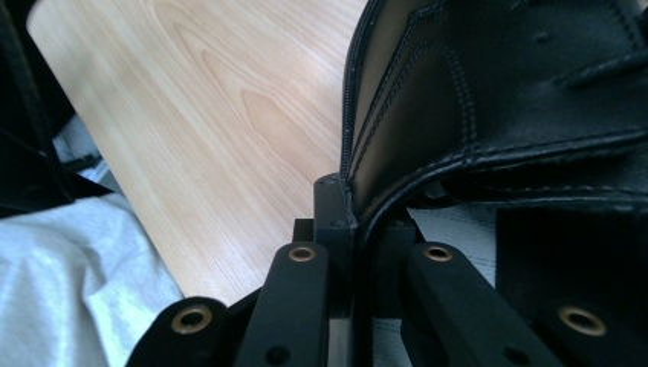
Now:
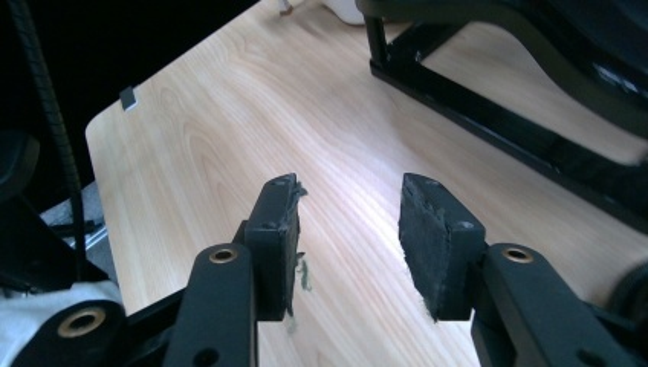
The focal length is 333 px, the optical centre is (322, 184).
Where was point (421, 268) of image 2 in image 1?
on the gripper
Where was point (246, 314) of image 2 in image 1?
on the gripper
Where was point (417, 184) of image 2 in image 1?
on the gripper
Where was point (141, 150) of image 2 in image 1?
[101, 35]
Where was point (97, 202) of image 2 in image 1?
[89, 135]
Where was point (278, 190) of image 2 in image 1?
on the gripper
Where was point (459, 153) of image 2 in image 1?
out of view
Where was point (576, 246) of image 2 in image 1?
out of view
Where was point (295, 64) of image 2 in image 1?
out of view
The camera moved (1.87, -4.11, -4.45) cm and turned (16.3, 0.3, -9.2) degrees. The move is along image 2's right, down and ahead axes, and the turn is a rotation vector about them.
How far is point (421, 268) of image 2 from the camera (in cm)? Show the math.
Match in image 1: it moves with the camera, so can't triangulate
Estimated depth ≈ 8.8 cm
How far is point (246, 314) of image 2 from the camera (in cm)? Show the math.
Match in image 1: it moves with the camera, so can't triangulate
Estimated depth ≈ 5.5 cm
